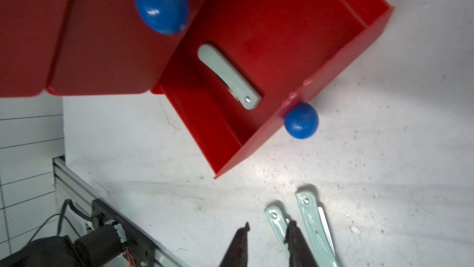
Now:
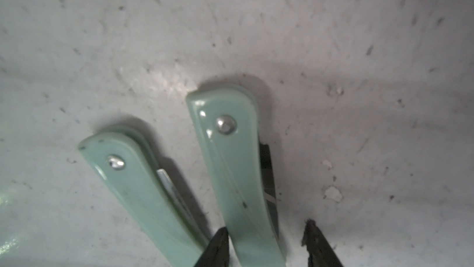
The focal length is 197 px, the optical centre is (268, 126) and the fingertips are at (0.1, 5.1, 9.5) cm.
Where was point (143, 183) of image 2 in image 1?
[282, 225]
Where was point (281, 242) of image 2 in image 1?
[339, 259]
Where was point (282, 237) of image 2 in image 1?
[340, 256]
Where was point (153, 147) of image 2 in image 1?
[284, 210]
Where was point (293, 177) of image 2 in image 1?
[335, 222]
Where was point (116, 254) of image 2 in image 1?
out of view
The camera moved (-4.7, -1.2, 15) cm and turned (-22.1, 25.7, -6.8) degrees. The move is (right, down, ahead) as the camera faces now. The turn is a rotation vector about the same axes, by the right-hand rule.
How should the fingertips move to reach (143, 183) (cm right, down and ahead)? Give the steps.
Same point in image 1: (282, 225)
Lens distortion: small, but non-square pixels can throw off triangulation
Depth by eye ≈ 7.7 cm
Right of the camera = (x - centre x) * depth / focal length = (143 - 268) * 7.7 / 197 = -4.9 cm
Down from the camera = (y - centre y) * depth / focal length = (183 - 126) * 7.7 / 197 = 2.2 cm
Offset = (right, down, depth) - fingertips = (-4.9, 2.2, 7.7) - (0.1, 5.1, 9.5) = (-5.0, -2.9, -1.8) cm
Is that point where the fingertips would close? no
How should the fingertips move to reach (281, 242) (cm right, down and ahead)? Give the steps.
Same point in image 1: (339, 259)
Lens distortion: small, but non-square pixels can throw off triangulation
Depth by eye ≈ 9.8 cm
Right of the camera ≈ 0.7 cm
Down from the camera ≈ 5.4 cm
Offset = (right, down, depth) - fingertips = (0.7, 5.4, 9.8) - (0.1, 5.1, 9.5) = (0.6, 0.3, 0.3) cm
Is that point where the fingertips would close? yes
